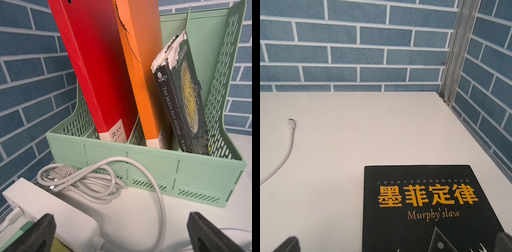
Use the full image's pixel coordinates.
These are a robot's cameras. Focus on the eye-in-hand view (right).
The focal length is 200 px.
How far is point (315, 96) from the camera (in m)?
0.427
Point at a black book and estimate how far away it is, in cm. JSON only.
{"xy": [432, 220], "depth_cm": 21.6}
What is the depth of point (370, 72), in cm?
48.8
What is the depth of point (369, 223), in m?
0.209
